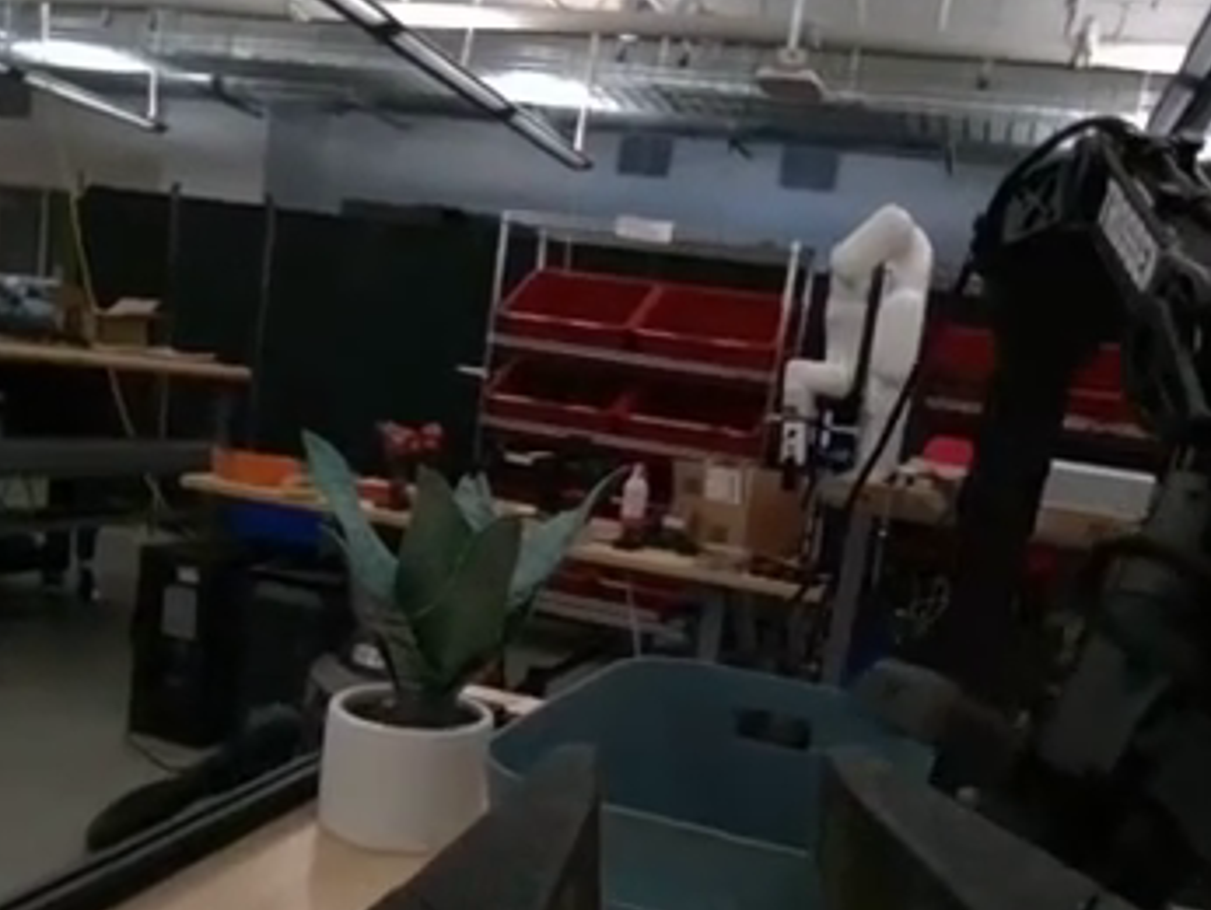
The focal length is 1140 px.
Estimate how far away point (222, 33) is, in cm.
478.8
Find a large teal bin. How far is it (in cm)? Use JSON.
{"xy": [705, 729], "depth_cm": 69.6}
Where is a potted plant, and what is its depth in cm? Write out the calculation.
Location: (449, 589)
Endpoints: (411, 850), (458, 482)
Span in the image = √((458 - 411)² + (850 - 482)²) = 371 px
Real span ≈ 21.6 cm
Depth = focal length · real span / span in the image = 1140 · 21.6 / 371 = 66.4 cm
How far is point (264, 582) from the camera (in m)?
2.854
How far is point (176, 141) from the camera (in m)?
5.047
